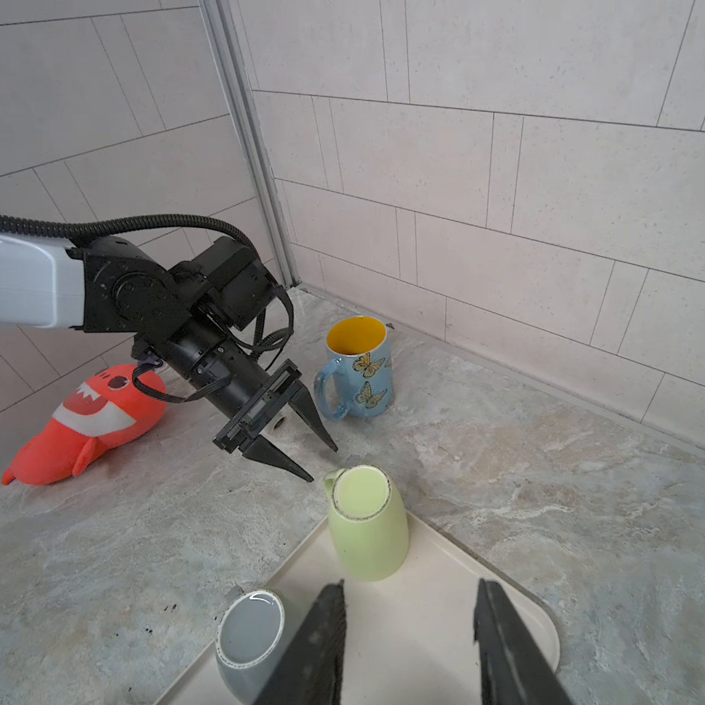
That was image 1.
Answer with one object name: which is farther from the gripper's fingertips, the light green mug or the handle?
The handle.
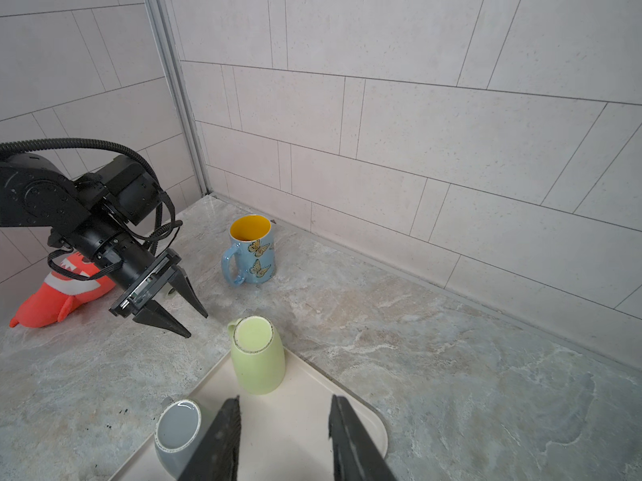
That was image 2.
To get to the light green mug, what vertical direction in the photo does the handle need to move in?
Down.
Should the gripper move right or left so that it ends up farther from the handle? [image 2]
Right.
